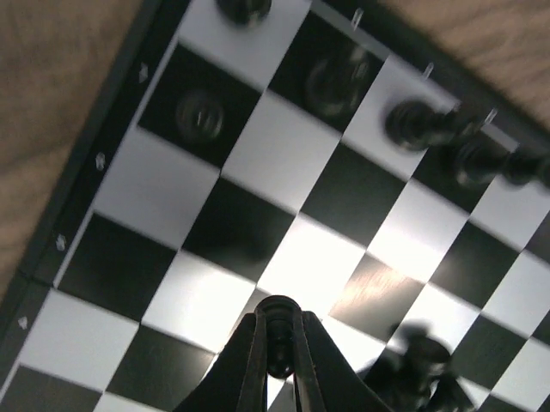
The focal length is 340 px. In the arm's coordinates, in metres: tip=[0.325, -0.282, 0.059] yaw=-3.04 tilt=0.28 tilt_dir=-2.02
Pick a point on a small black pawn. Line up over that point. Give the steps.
Small black pawn: at (247, 13)
Going straight down, the gripper lands at: (280, 331)
Offset right in the image ≈ -0.006 m
Offset up in the image ≈ 0.092 m
Image right, in the arm's axes = (cos(yaw), sin(yaw)) = (cos(-3.04), sin(-3.04)) = (-0.995, -0.101)
Image up, in the arm's axes = (-sin(yaw), cos(yaw)) = (0.101, -0.995)
Move = offset right * image right + offset up * image up = -0.006 * (-0.995, -0.101) + 0.092 * (0.101, -0.995) = (0.015, -0.091) m
New position = tip + move = (0.325, -0.282) + (0.015, -0.091) = (0.340, -0.373) m
Length of the move = sqrt(0.015^2 + (-0.091)^2) = 0.092 m
Lined up before the move (within 0.02 m)? 0.092 >= 0.02, so no
